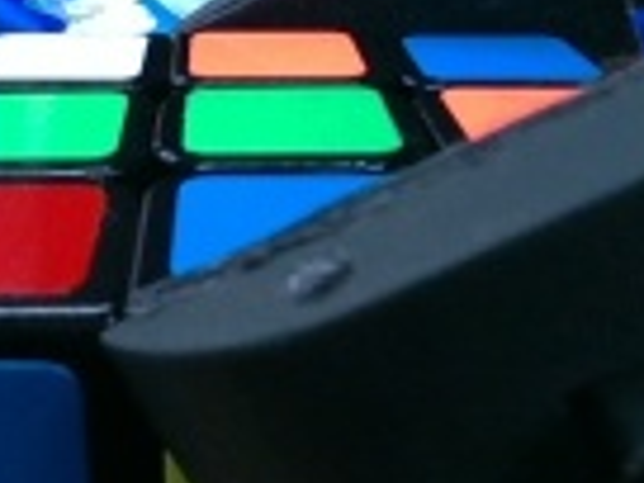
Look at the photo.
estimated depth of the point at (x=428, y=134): 7.2 cm.
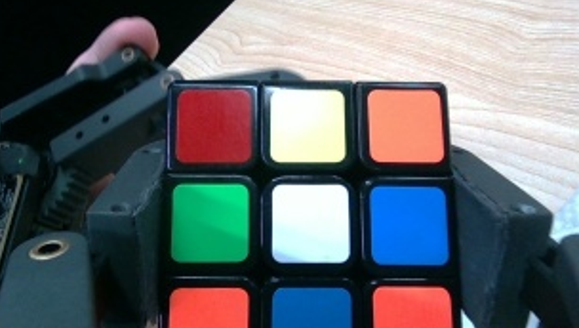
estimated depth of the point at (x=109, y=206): 6.8 cm.
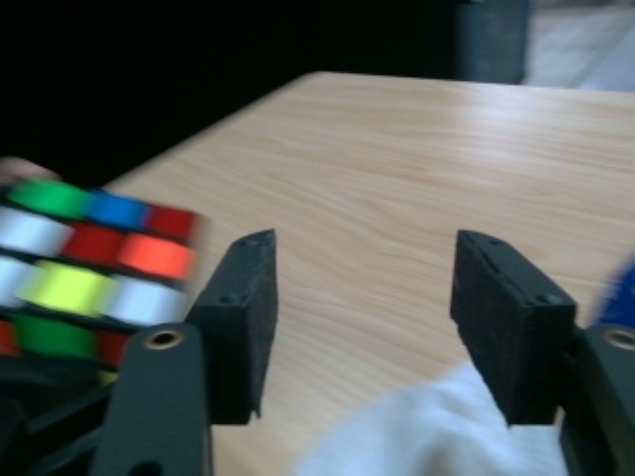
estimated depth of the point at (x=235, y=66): 122.4 cm.
